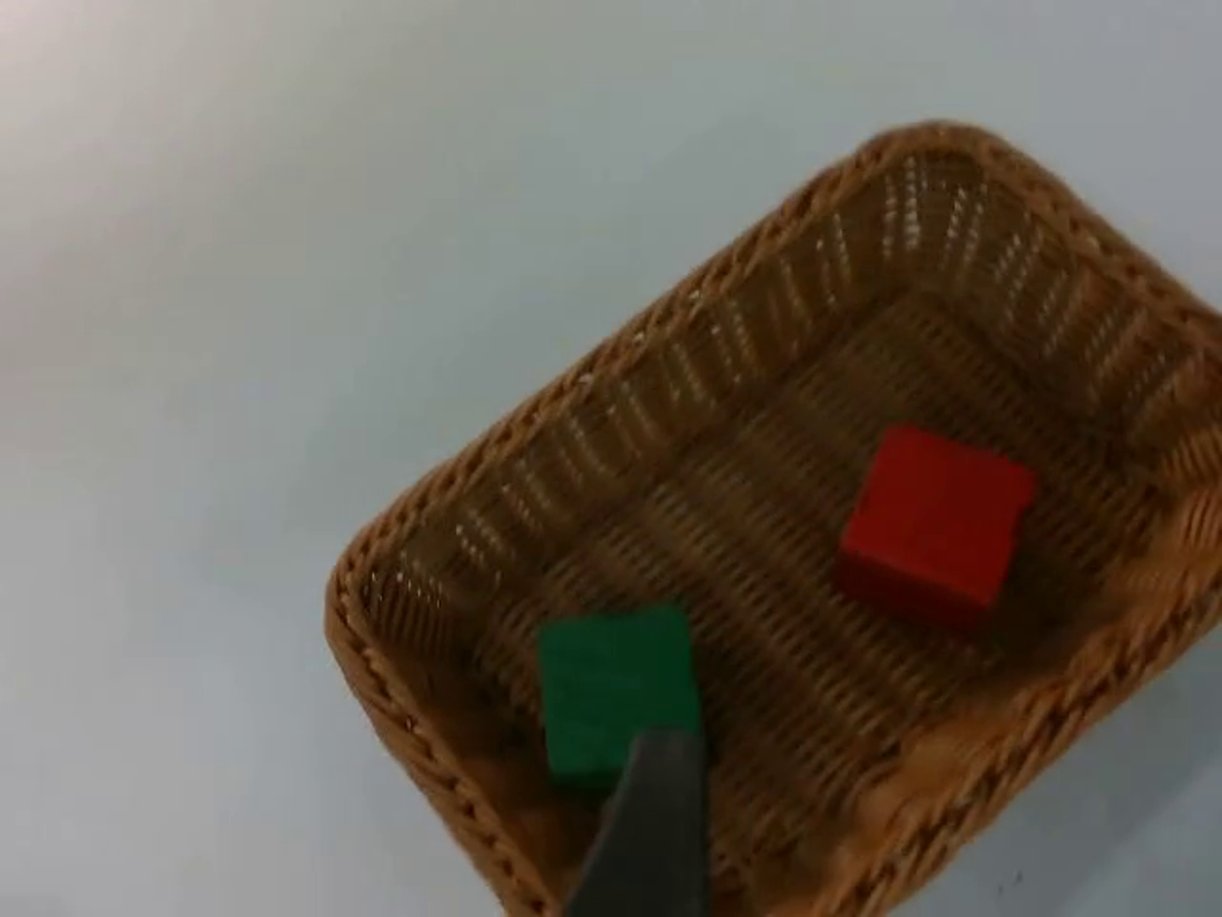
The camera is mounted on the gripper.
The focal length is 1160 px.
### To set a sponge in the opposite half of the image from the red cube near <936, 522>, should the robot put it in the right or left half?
left

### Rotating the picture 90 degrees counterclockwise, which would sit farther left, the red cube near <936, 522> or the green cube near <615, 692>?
the red cube

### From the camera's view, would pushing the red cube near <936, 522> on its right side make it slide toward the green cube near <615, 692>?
yes

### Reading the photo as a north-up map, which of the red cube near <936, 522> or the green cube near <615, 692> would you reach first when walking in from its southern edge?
the green cube

